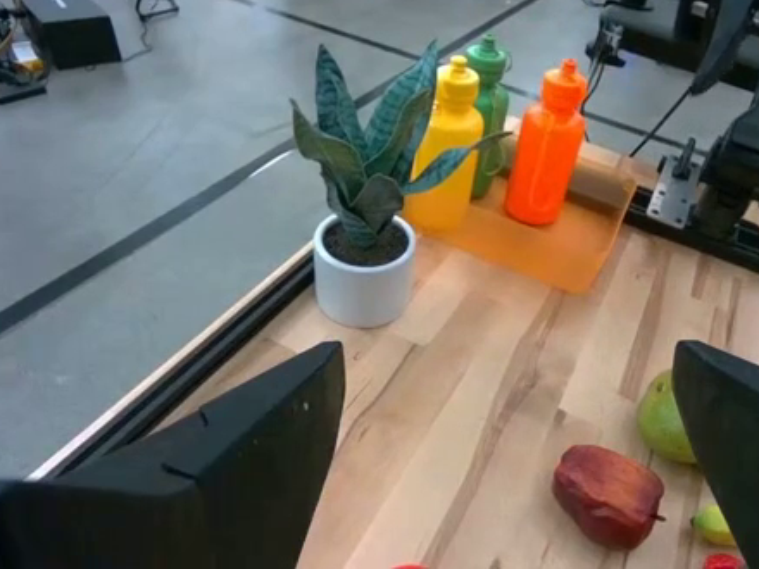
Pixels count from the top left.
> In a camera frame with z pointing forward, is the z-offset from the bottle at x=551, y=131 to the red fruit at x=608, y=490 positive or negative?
negative
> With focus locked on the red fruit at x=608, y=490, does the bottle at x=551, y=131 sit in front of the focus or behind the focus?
behind the focus
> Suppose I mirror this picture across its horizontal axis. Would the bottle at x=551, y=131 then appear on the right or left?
right
